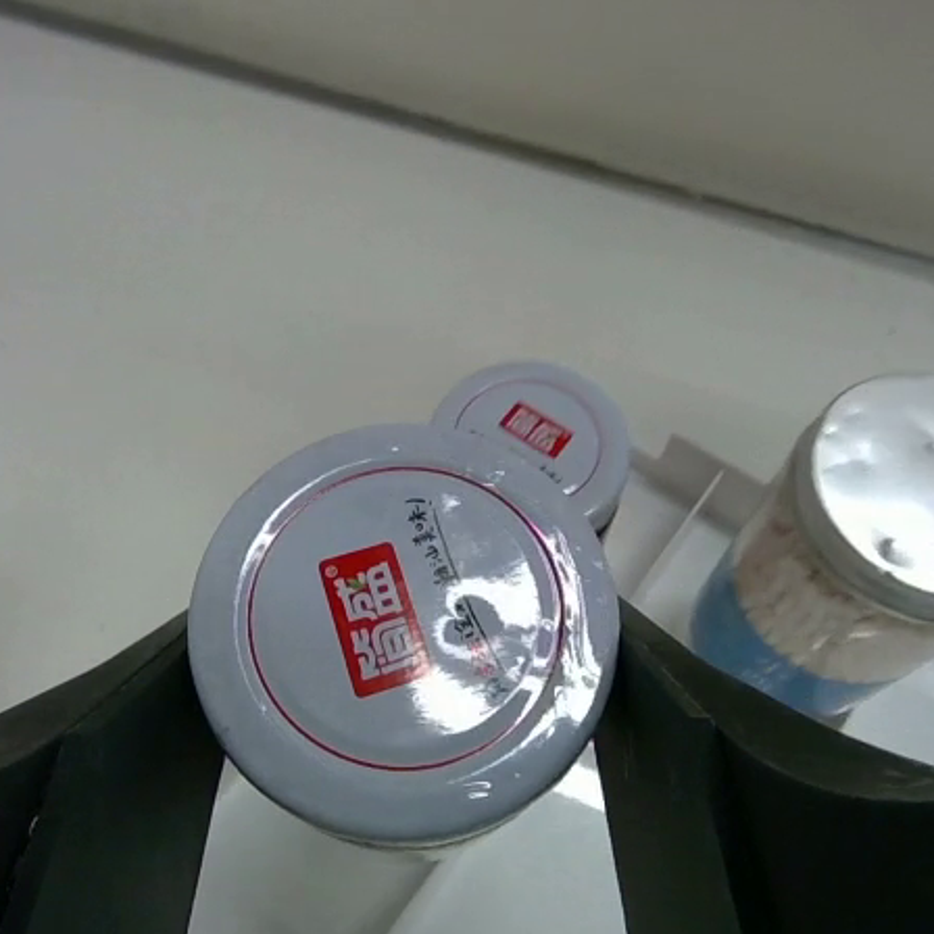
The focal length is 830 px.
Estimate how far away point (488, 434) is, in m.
0.248
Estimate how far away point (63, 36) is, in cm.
50.8
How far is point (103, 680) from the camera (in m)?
0.102
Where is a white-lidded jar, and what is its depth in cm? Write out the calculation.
Location: (403, 620)
Opposite edges: (254, 485), (552, 783)
Apparent span = √((552 − 254)² + (783 − 485)²) = 421 px
Real span ≈ 5.9 cm
Depth = focal length × real span / apparent span = 830 × 5.9 / 421 = 11.6 cm
